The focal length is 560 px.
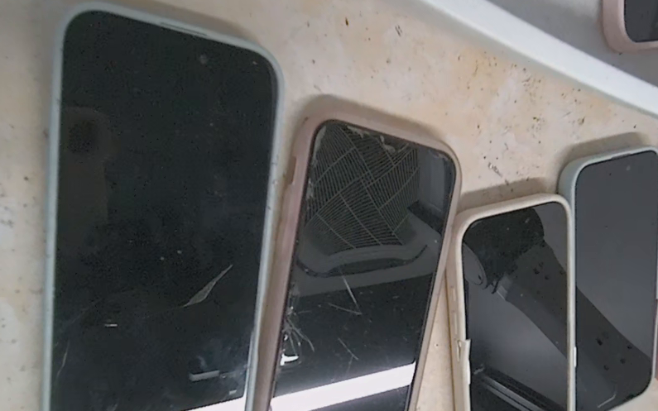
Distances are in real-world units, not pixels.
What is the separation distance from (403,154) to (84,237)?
12.8cm

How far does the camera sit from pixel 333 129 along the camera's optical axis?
9.00 inches

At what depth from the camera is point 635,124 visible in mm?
309

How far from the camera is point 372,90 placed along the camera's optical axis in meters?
0.242

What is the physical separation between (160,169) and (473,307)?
15.5cm

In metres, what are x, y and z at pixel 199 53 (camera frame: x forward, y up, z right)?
(0.206, 0.048, -0.044)

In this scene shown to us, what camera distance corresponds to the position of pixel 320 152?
0.748 feet

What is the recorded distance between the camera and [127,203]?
0.202 metres

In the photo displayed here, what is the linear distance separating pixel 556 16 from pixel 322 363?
18.9cm

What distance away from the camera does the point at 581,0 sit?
0.276 m

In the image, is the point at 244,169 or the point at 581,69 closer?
the point at 581,69

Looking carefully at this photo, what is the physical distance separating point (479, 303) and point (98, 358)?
0.170 meters

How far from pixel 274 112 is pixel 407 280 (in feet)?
0.300

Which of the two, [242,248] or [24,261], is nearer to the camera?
[24,261]

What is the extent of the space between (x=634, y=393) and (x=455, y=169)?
0.196m

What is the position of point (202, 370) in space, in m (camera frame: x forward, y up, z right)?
(0.217, -0.062, -0.049)

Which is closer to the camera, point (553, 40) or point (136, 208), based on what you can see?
point (553, 40)

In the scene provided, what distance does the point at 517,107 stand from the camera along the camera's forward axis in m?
0.274

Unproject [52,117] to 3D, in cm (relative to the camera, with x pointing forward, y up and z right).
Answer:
(19.0, 2.5, -8.7)

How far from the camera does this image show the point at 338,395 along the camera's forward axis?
24.1cm

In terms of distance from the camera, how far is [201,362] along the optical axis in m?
0.216
